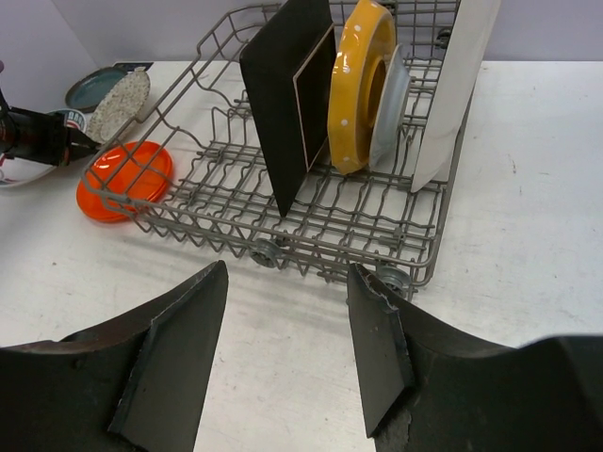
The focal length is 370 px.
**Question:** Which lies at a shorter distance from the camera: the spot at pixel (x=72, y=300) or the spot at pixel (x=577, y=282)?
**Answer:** the spot at pixel (x=577, y=282)

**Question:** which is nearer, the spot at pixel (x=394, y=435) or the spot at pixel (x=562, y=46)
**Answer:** the spot at pixel (x=394, y=435)

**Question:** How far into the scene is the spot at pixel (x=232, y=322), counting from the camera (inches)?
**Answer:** approx. 16.0 in

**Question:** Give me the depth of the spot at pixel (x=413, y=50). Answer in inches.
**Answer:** approx. 23.7 in

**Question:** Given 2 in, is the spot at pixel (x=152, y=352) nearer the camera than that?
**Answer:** nope

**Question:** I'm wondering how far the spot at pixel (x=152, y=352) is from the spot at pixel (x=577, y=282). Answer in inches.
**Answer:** approx. 16.3 in

